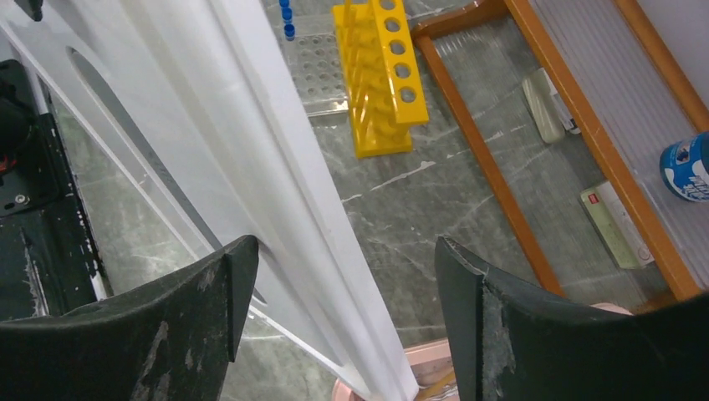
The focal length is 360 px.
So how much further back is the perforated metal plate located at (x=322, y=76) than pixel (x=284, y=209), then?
40.4 centimetres more distance.
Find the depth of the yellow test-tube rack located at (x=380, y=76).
The camera is 43.3 centimetres from the yellow test-tube rack located at (x=380, y=76).
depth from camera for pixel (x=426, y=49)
Close to 51.9 centimetres.
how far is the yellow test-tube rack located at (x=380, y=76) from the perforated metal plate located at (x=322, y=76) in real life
I'd say 11.7 centimetres.
